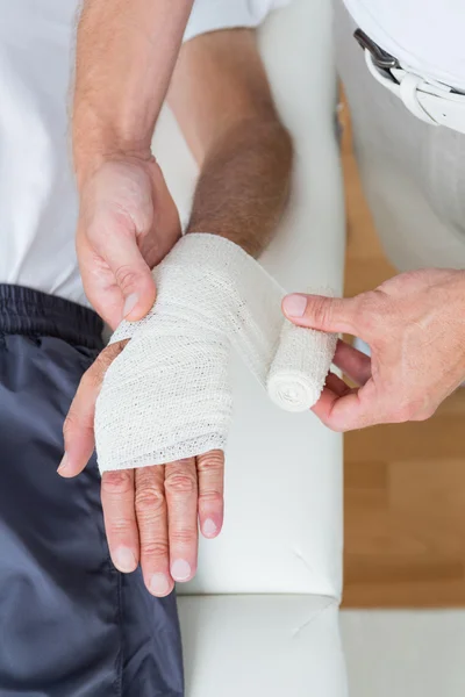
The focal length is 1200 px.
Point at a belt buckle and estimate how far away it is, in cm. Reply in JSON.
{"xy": [376, 51], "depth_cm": 80.7}
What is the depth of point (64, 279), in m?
0.92
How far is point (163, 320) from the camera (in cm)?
76.2
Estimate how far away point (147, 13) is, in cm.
85.1
